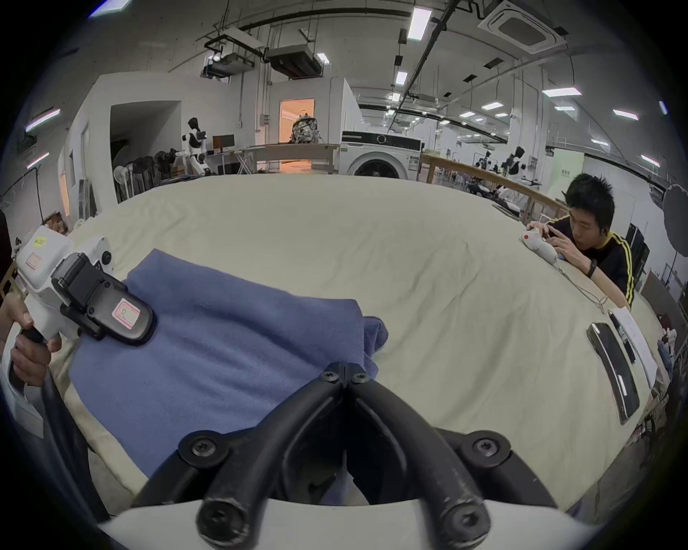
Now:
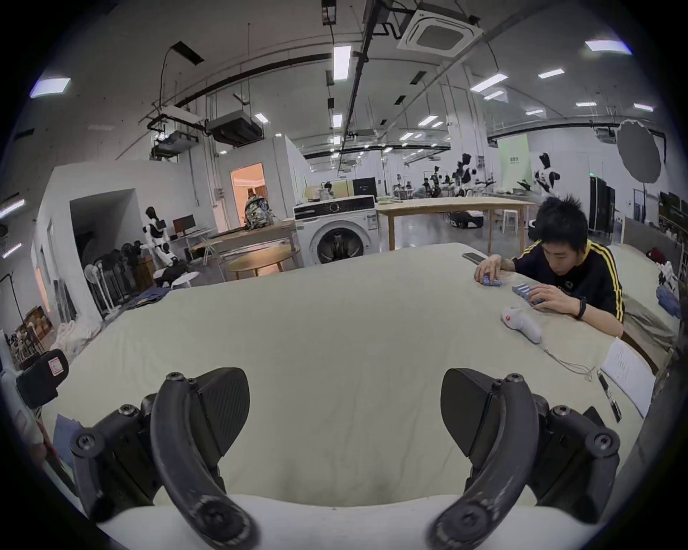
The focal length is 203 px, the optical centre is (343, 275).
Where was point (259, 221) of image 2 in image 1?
[304, 138]
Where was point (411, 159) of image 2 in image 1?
[465, 140]
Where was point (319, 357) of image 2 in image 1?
[344, 206]
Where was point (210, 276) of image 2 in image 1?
hidden
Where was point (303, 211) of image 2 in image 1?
[351, 135]
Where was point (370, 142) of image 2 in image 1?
[429, 109]
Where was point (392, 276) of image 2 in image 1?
[423, 193]
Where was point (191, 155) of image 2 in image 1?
[244, 78]
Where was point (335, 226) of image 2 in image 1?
[377, 157]
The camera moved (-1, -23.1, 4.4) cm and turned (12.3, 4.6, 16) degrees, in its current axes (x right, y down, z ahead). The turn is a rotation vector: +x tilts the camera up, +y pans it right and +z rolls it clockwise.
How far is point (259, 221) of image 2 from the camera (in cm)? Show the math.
Match in image 1: (304, 138)
Lens distortion: too large to triangulate
Depth ≈ 156.1 cm
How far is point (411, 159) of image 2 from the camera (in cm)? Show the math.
Match in image 1: (465, 140)
Lens distortion: too large to triangulate
Depth ≈ 687.9 cm
